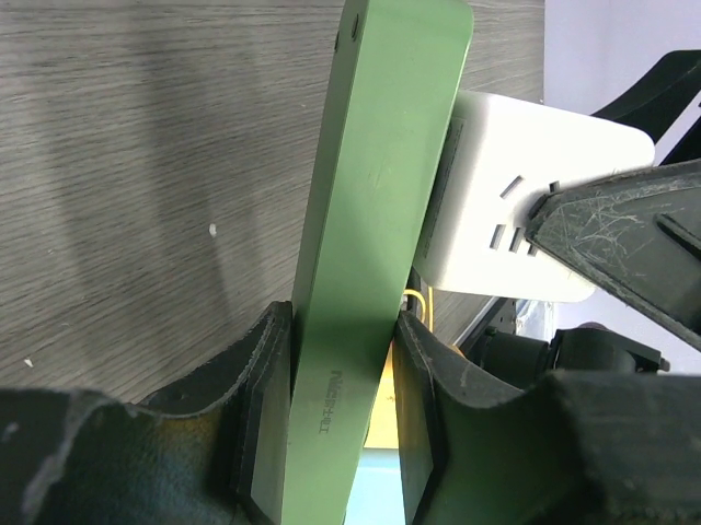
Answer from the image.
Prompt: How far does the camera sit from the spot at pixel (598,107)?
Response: 545 mm

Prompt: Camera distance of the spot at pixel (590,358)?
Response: 359 mm

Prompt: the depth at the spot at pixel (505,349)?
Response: 418 mm

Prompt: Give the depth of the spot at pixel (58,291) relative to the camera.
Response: 142 mm

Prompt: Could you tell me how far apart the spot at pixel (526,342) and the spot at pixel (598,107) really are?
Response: 338 mm

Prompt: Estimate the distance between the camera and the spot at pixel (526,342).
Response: 417 mm

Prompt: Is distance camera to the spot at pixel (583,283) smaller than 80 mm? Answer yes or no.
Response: no

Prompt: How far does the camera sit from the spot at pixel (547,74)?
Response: 557 mm

